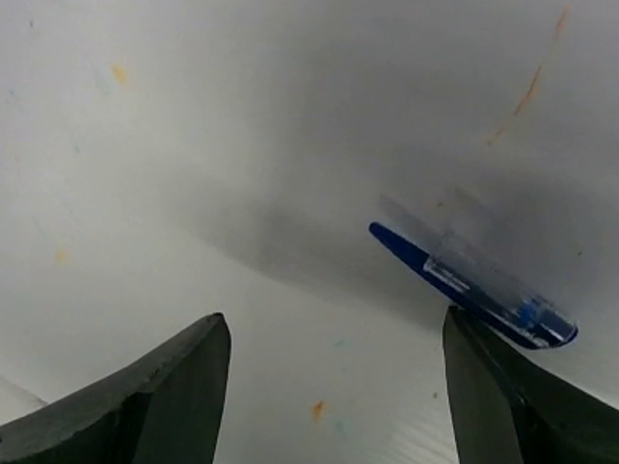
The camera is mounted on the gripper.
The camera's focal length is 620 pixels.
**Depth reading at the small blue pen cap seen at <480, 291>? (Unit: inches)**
The depth is 5.5 inches.

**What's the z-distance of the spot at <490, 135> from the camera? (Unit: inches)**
Its depth is about 5.0 inches.

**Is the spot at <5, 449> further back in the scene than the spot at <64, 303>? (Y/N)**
N

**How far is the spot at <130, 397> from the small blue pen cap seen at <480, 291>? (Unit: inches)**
Roughly 3.2 inches in a straight line.

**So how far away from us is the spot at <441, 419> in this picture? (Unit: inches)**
6.3 inches.

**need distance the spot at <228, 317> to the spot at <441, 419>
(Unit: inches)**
Estimated: 2.6 inches.

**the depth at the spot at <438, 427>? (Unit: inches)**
It's 6.4 inches away.

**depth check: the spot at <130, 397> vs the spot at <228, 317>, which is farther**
The spot at <228, 317>, it's more distant.

